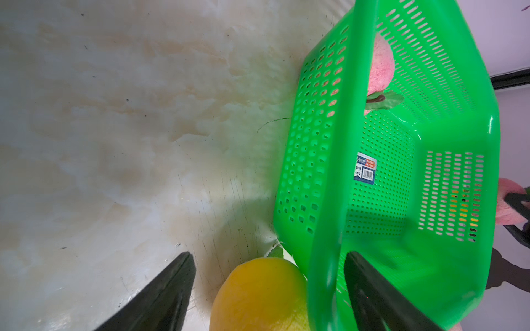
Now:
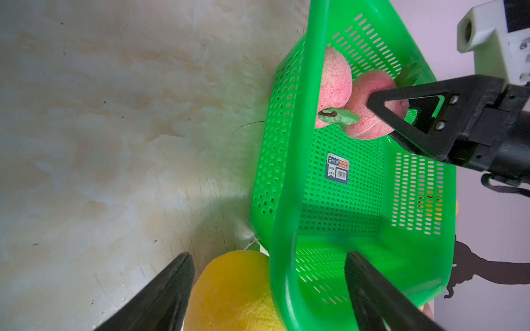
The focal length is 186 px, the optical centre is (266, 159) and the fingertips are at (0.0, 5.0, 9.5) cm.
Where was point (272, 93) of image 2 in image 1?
[300, 87]
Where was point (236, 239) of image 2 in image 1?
[258, 242]
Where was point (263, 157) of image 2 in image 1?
[289, 157]
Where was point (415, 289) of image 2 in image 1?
[446, 301]
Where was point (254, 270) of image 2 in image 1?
[283, 282]
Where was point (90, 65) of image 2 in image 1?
[111, 60]
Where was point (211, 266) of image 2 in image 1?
[237, 271]
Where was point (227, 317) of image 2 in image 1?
out of view
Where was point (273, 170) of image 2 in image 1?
[296, 169]
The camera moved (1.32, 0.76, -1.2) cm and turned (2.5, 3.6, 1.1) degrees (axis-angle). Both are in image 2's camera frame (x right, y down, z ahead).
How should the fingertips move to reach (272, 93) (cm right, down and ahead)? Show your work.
In image 1: (300, 87)
Lens distortion: small
With the camera's turn undone = (300, 87) rotated by (-2.5, -3.6, -1.1) degrees = (286, 96)
Disparity in x = 286 − 272 = 14 px
Pixels from centre = 286 − 266 = 20 px
Depth = (focal length × move right − pixels from centre × move ahead) ÷ disparity = (186 × 1.32 − 20 × (-1.2)) ÷ 14 = (245.52 − (-24)) ÷ 14 = 269.52 ÷ 14 = 19.3 cm
Right of the camera ≈ 0.7 cm
Down from the camera ≈ -6.5 cm
From the fingertips = (right, down, depth) − fingertips = (0.7, -6.5, 19.3) − (0.0, 5.0, 9.5) = (0.7, -11.5, 9.8) cm
Is that point where the fingertips would close? no
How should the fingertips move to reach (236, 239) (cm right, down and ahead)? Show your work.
In image 1: (258, 242)
Lens distortion: small
With the camera's turn undone = (258, 242) rotated by (-2.5, -3.6, -1.1) degrees = (248, 253)
Disparity in y = 253 − 239 = 14 px
Pixels from centre = 253 − 159 = 94 px
Depth = (focal length × move down − pixels from centre × move ahead) ÷ disparity = (186 × 0.76 − 94 × (-1.2)) ÷ 14 = (141.36 − (-112.8)) ÷ 14 = 254.16 ÷ 14 = 18.2 cm
Right of the camera ≈ -2.9 cm
Down from the camera ≈ 7.3 cm
From the fingertips = (right, down, depth) − fingertips = (-2.9, 7.3, 18.2) − (0.0, 5.0, 9.5) = (-2.9, 2.3, 8.7) cm
Is that point where the fingertips would close? no
